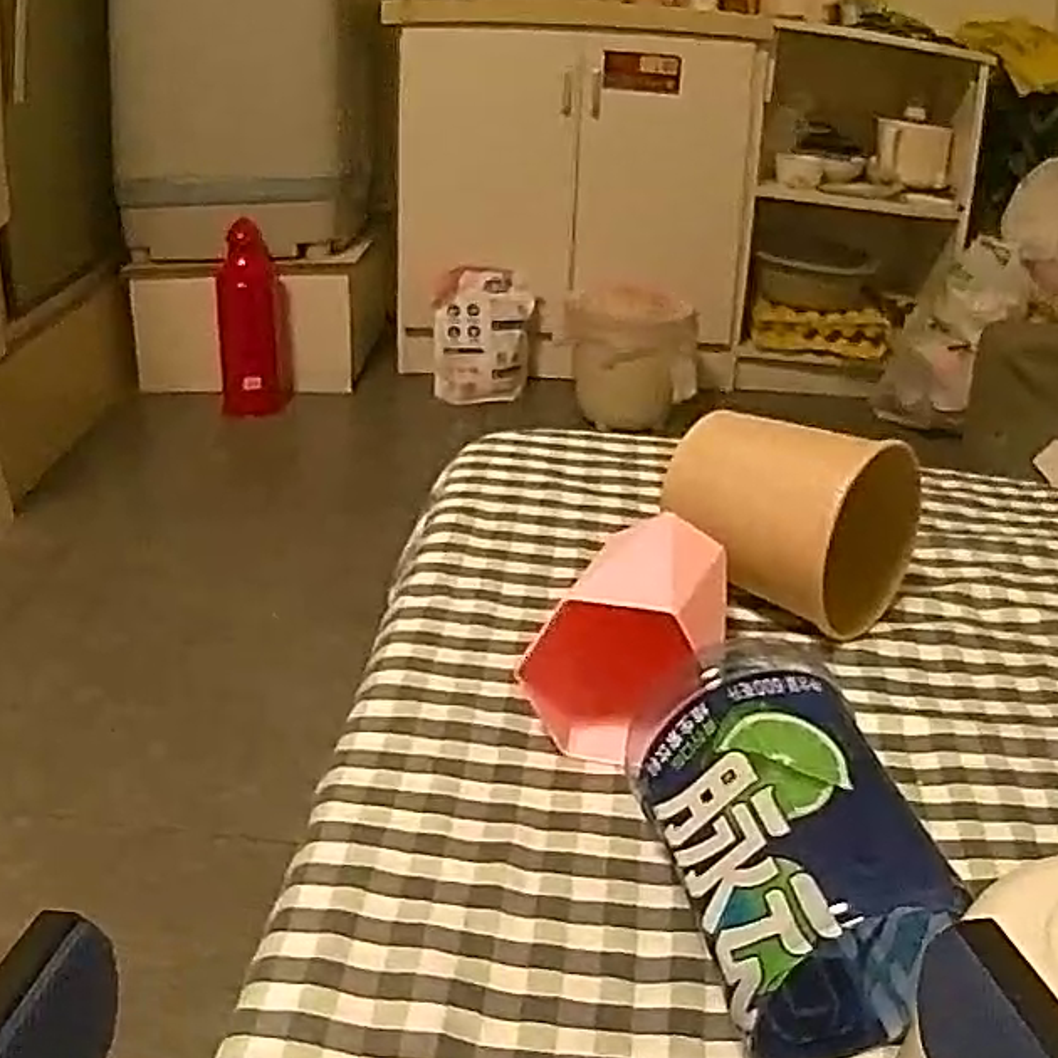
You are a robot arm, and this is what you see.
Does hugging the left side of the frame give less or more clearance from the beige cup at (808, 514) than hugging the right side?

more

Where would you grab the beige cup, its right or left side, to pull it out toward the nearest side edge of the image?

right

